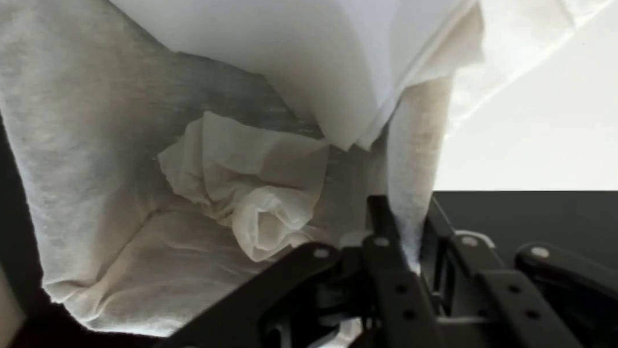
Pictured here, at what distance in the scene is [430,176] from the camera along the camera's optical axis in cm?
14.1

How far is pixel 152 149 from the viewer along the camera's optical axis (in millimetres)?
215

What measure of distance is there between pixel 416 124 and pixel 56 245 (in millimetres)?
144

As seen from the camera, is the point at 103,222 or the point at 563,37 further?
the point at 563,37

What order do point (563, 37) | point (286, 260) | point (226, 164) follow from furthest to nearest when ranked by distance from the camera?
1. point (563, 37)
2. point (226, 164)
3. point (286, 260)

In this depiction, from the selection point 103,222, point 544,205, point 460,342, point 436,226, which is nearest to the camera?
point 460,342

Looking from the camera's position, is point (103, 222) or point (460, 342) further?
point (103, 222)

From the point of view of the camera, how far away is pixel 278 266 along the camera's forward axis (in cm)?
11.3

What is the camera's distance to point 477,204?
335 millimetres

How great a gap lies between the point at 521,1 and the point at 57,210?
0.266 metres

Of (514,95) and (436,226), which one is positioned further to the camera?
(514,95)

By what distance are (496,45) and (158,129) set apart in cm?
20.8

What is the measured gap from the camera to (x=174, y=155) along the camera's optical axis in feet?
0.694

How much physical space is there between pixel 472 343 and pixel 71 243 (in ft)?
0.507

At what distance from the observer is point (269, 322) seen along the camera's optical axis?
9.4 centimetres

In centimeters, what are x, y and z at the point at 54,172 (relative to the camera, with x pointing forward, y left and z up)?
(16.3, 9.6, 0.0)

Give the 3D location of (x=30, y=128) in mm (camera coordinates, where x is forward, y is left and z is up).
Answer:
(153, 98, 16)

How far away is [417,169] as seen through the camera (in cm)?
13.9

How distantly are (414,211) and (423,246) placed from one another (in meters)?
0.014

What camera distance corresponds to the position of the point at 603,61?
270 mm

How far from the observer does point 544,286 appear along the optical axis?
112 mm

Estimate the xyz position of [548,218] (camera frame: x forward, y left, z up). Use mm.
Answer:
(343, -198, -36)
